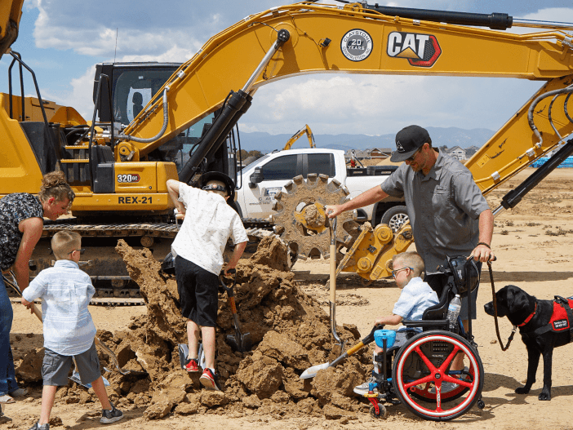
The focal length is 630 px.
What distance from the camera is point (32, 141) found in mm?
8192

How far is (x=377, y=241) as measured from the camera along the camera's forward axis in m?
9.53

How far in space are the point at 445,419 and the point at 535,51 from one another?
692 centimetres

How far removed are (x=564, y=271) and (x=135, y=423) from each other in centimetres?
957

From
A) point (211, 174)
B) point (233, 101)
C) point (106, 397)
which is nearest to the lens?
point (106, 397)

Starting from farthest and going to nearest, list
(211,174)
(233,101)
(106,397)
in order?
(233,101) → (211,174) → (106,397)

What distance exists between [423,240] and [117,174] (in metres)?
4.77

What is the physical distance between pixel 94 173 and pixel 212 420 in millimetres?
4760

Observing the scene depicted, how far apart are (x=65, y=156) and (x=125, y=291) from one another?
2.03 metres

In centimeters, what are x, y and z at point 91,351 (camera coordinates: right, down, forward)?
(-133, 93, 428)

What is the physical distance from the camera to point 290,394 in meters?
4.83

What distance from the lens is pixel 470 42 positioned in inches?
366

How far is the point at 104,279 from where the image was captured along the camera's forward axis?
8724mm

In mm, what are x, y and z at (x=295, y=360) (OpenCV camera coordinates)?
(74, 1151, 5000)

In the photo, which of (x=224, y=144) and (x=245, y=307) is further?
(x=224, y=144)

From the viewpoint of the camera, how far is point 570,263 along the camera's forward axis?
12.7 metres

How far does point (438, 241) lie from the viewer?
476cm

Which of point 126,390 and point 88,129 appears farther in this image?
point 88,129

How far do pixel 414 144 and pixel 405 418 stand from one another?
6.39 feet

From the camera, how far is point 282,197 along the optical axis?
9.81 meters

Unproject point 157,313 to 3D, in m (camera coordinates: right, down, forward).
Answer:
(-1.09, 0.83, 5.32)

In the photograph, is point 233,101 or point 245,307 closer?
point 245,307

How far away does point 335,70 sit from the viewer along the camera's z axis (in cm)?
911
